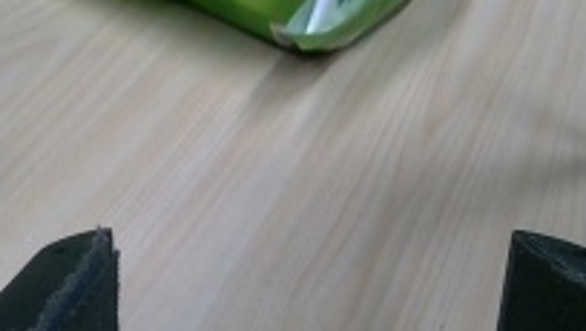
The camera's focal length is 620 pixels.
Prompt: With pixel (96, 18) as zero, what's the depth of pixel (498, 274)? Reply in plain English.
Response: Something like -98 mm.

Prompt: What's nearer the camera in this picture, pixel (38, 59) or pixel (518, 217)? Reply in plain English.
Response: Pixel (518, 217), I think.

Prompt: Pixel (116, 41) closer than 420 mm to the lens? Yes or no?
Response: Yes

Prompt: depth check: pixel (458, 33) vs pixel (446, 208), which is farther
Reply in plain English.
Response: Looks like pixel (458, 33).

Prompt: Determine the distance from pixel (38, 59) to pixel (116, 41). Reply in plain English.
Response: My estimate is 35 mm.

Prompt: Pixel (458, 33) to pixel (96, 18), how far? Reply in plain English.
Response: Estimated: 171 mm.

